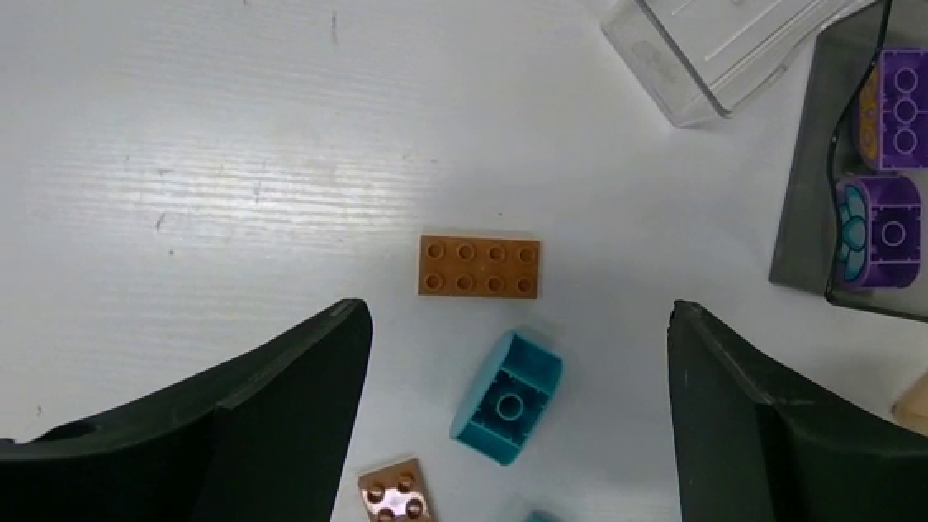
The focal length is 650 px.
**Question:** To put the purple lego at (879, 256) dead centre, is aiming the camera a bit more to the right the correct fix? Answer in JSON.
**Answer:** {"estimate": "yes"}

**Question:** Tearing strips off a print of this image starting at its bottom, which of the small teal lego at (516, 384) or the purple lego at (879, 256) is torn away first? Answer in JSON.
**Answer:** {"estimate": "the small teal lego"}

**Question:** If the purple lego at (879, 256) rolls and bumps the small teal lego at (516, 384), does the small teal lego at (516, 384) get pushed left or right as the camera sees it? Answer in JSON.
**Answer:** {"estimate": "left"}

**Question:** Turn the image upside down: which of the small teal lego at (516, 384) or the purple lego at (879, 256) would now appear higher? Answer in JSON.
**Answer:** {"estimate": "the small teal lego"}

